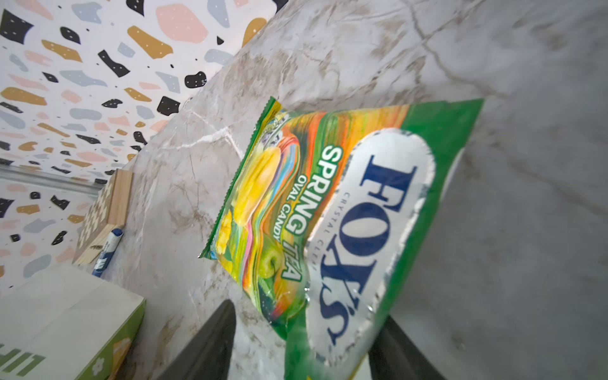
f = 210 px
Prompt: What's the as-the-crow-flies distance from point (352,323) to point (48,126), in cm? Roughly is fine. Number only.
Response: 70

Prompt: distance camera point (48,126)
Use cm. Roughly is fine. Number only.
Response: 46

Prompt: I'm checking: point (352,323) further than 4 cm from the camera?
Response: Yes.

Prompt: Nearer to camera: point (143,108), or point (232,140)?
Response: point (232,140)

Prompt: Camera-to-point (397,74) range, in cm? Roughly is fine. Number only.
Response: 13

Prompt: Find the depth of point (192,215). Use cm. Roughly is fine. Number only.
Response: 26

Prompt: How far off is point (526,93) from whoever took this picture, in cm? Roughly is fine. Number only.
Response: 9

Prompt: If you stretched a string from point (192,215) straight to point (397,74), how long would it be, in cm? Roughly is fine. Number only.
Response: 25

